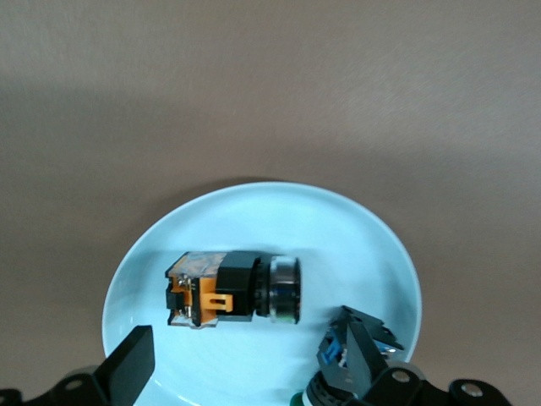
Quick one: lateral offset from the jaws to the orange switch near (232,288) (millimeters)? Return JSON. Positive means left. Answer: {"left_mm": 10}
on the wrist cam picture how far up or down is the orange switch near (232,288) from where the fingers aim
Measure in millimeters. Return JSON. Positive means up. Answer: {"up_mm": 23}
